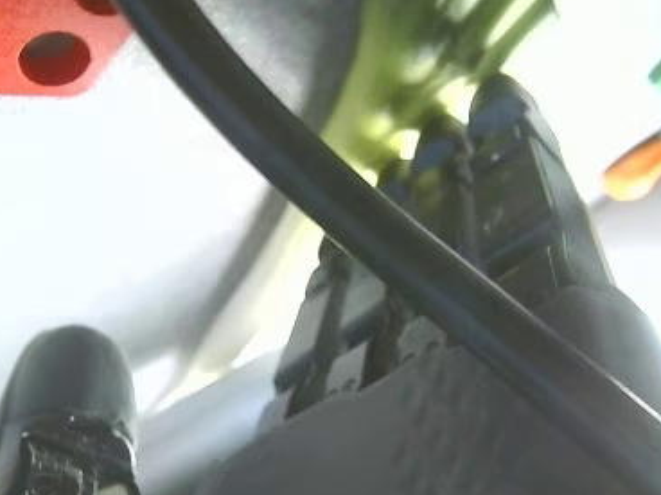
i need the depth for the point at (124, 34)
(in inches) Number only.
4.3

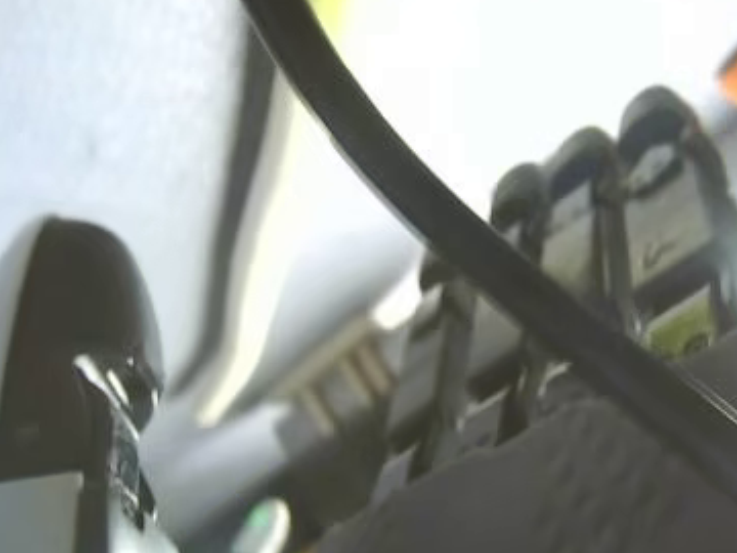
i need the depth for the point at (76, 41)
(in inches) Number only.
7.3

